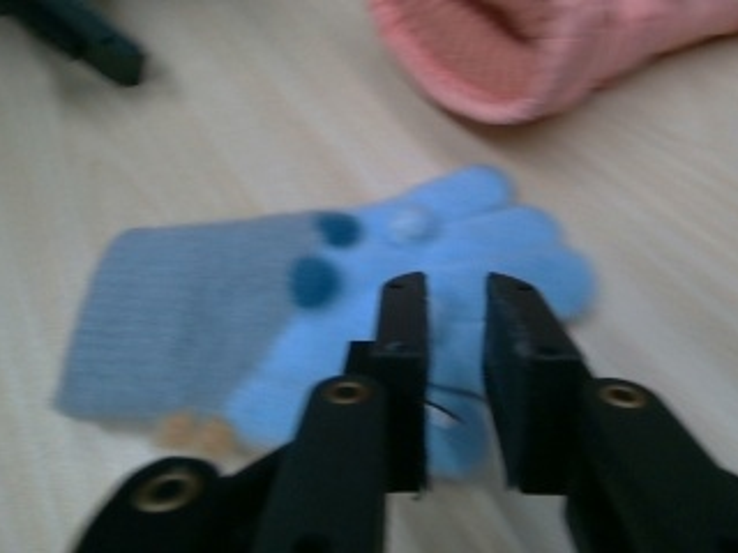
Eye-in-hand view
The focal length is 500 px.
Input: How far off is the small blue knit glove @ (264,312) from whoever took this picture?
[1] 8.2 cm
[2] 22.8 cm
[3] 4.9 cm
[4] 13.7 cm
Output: [4]
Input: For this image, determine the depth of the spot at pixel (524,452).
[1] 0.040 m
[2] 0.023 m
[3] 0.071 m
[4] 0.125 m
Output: [3]
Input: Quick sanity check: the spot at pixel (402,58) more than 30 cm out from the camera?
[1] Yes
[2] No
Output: [2]
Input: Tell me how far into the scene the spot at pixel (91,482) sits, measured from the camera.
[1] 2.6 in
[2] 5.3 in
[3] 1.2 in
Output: [2]
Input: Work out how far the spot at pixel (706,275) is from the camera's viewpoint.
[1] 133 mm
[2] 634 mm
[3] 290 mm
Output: [1]
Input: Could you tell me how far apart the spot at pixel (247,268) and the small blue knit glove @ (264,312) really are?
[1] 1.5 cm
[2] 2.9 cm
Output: [1]
